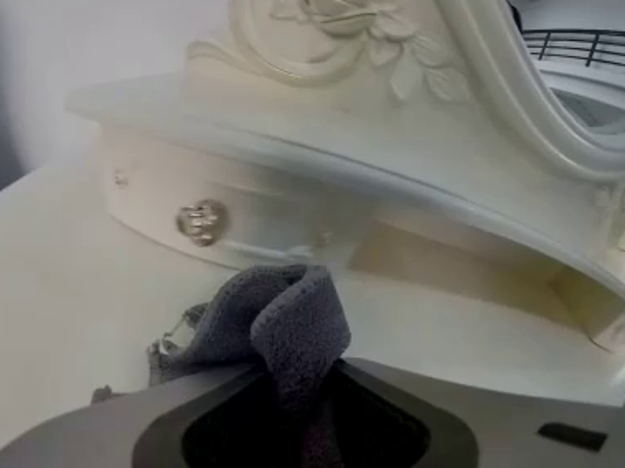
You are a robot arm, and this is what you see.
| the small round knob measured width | 0.9 inches |
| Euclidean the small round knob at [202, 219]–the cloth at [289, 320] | 2.7 inches |
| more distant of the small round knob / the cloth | the small round knob |
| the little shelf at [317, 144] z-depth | 4.0 inches |
